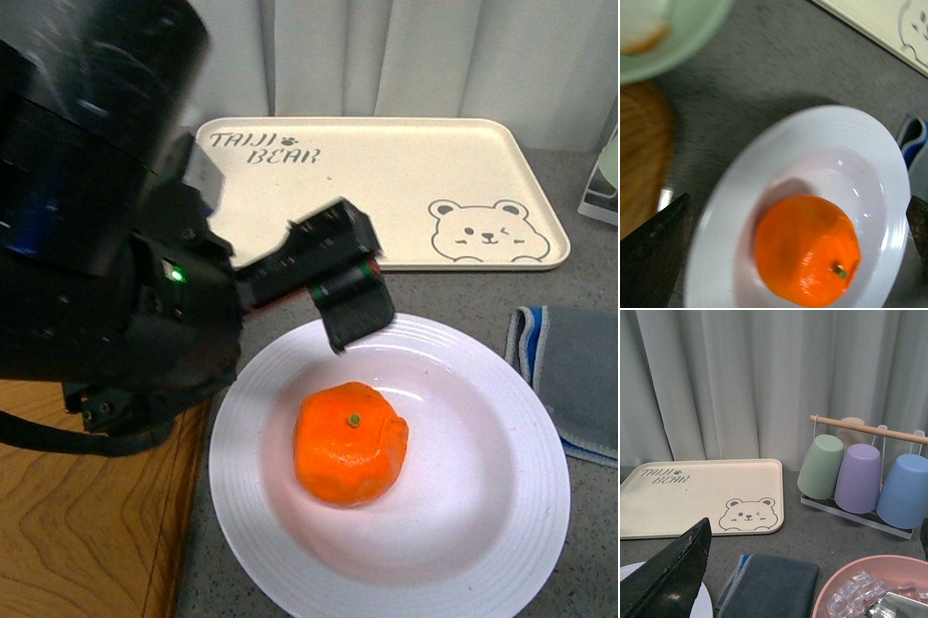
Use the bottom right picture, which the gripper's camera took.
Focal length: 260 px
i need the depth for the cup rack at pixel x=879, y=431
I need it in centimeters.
45.9 cm
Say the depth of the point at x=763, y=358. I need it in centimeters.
56.2 cm
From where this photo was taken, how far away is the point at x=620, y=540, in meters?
0.493 m
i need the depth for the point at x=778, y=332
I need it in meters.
0.523 m
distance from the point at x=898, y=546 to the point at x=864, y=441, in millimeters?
207 mm
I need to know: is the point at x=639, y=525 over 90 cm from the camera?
No
